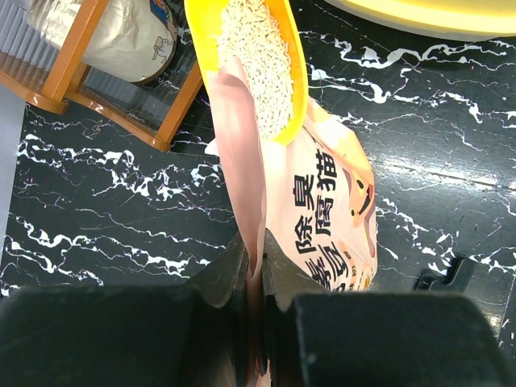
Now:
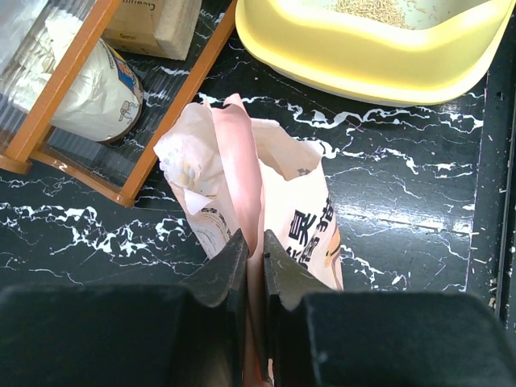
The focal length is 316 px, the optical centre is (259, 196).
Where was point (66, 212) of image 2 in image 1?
[105, 155]
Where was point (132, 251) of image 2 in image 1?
[168, 195]
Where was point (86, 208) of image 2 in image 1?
[124, 151]
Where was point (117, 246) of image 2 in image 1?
[154, 190]
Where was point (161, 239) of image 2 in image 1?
[197, 184]
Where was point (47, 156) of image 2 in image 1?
[83, 97]
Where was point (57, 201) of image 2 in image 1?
[96, 144]
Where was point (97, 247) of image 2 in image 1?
[135, 190]
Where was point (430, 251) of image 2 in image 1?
[485, 210]
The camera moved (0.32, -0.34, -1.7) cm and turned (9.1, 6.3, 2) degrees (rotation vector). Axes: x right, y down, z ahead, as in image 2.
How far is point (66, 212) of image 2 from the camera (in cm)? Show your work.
Same point in image 1: (105, 155)
Lens distortion: small
Corrected for the turn = (105, 155) rotated by (-9.1, -6.3, -2) degrees = (60, 211)
Disparity in x = 60 - 66 = -6 px, too small to triangulate
Depth ~ 45.2 cm
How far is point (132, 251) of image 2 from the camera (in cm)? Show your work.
Same point in image 1: (168, 195)
Lens distortion: small
Corrected for the turn = (168, 195) rotated by (-9.1, -6.3, -2) degrees = (128, 251)
Disparity in x = 128 - 132 = -4 px, too small to triangulate
Depth ~ 43.0 cm
